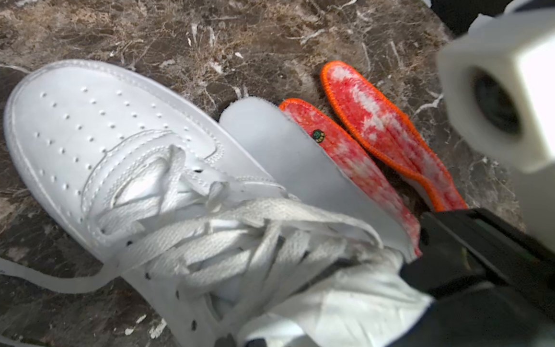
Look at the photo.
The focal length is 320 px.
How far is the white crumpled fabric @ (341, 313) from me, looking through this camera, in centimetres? 9.5
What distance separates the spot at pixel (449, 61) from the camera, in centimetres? 8.7
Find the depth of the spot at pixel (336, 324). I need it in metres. 0.094
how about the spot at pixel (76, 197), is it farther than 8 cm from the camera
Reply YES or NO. YES
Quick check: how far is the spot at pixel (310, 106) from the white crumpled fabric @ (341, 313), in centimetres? 23.6
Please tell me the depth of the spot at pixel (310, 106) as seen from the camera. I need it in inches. 12.2
